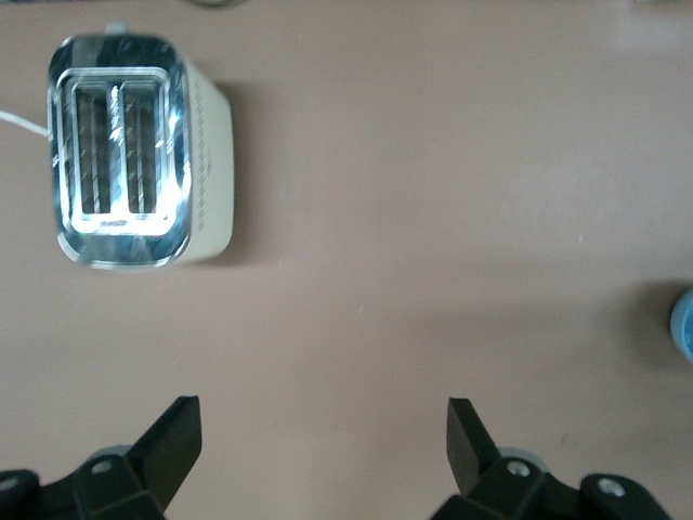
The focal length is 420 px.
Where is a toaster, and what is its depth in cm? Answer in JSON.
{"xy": [141, 134], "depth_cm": 46.8}
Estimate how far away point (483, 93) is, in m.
0.60
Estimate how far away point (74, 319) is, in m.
0.64
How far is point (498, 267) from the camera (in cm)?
62.0
